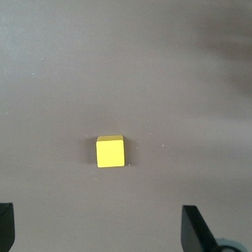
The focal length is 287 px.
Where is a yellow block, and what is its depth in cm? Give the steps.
Position in the image: (111, 151)
Endpoints: (96, 152), (125, 150)
Size in the image = √((125 − 96)² + (152 − 150)²) = 29 px
True size ≈ 5.3 cm
Depth = focal length × true size / size in the image = 287 × 5.3 / 29 = 52.5 cm
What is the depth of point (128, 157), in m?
0.57
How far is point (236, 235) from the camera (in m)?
0.59
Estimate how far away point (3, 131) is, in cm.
57.4
